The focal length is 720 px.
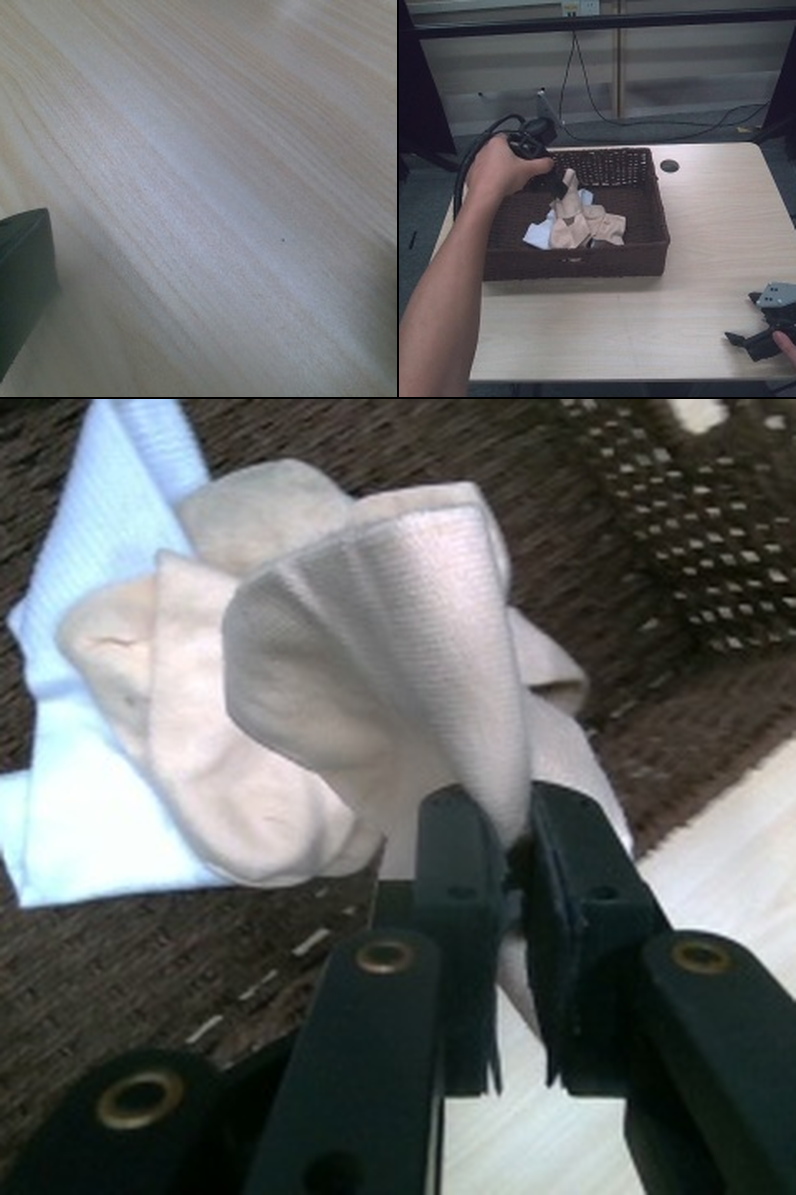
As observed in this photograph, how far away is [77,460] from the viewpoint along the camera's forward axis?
0.819 feet

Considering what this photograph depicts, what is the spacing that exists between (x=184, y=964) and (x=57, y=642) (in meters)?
0.128

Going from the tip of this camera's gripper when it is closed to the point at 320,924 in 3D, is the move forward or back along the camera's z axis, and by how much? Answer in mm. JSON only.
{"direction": "forward", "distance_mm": 185}

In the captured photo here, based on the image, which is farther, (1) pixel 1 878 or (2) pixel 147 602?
(1) pixel 1 878

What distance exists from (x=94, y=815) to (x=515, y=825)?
0.209 m

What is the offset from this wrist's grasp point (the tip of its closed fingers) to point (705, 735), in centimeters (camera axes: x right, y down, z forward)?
(9.1, -2.9, 13.1)

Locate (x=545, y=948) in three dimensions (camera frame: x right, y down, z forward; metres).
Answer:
(0.018, 0.019, 0.088)

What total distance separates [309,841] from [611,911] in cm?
19.2

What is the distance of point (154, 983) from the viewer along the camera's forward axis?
0.284 meters

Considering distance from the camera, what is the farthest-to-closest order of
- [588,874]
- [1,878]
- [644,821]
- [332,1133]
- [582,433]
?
[582,433] → [1,878] → [644,821] → [588,874] → [332,1133]

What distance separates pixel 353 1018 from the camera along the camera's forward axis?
62mm

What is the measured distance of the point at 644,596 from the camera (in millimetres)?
325

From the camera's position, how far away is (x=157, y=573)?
23.8 centimetres

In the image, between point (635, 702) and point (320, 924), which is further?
point (635, 702)

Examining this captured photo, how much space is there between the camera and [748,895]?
351mm

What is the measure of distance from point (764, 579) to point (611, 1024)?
245 mm

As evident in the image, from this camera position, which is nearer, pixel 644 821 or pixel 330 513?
pixel 644 821

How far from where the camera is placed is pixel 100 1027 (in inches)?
11.01

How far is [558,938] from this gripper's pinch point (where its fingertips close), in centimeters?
3.3

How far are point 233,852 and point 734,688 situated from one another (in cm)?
19.5

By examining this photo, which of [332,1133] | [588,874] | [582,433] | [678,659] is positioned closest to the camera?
[332,1133]

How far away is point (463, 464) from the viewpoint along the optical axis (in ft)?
1.009

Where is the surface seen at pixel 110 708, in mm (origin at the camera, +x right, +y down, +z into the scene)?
(-100, -31, 257)

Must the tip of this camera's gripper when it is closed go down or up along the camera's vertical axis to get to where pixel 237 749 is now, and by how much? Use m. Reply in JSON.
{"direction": "up", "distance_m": 0.024}

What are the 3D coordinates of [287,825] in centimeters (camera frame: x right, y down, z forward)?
(-3.9, 1.0, 25.9)

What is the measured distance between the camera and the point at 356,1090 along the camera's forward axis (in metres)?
0.055

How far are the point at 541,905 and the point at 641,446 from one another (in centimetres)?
25.4
